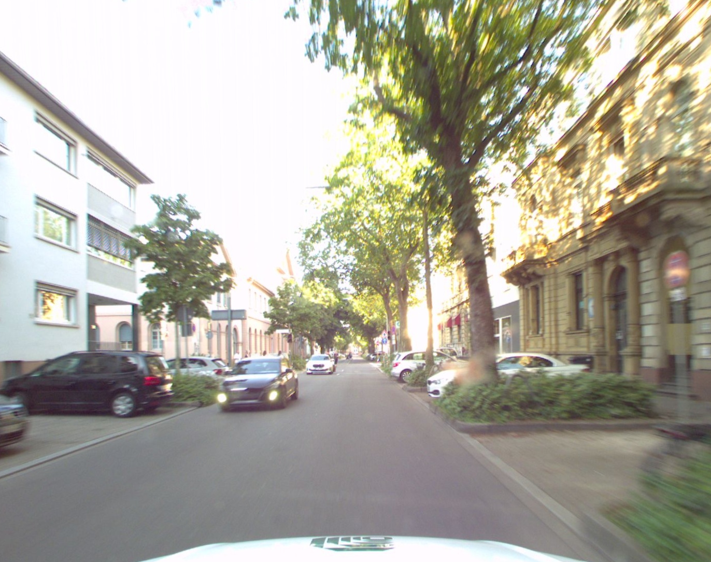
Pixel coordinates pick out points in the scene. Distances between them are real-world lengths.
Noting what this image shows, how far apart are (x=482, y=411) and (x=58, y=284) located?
1709 centimetres

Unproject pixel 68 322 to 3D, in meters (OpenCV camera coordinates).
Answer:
(-11.60, 1.72, 20.01)

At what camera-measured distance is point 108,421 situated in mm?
11462

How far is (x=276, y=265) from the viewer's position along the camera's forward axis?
223ft

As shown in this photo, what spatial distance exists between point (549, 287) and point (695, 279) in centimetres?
952

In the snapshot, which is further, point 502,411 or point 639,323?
point 639,323

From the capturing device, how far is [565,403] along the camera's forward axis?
31.4 feet

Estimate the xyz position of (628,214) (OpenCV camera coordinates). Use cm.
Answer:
(715, -163, 1365)

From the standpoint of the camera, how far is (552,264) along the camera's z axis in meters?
21.6

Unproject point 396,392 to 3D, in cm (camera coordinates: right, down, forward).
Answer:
(150, 405, 1791)

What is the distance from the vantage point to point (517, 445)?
757 cm

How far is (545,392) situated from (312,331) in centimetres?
4633

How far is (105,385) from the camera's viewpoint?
39.7 ft

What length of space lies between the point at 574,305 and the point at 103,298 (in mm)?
20430

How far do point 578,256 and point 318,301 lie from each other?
4662cm

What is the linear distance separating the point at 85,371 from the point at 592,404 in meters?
11.7

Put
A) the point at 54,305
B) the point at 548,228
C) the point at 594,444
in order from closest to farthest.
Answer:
the point at 594,444, the point at 54,305, the point at 548,228

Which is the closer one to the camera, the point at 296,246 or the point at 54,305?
the point at 54,305

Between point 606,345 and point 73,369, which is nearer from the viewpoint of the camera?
point 73,369

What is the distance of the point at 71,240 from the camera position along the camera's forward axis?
2073cm

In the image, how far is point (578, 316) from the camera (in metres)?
20.0

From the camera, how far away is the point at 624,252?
15535 mm

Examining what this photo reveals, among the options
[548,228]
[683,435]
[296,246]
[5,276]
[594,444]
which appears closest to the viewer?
[683,435]
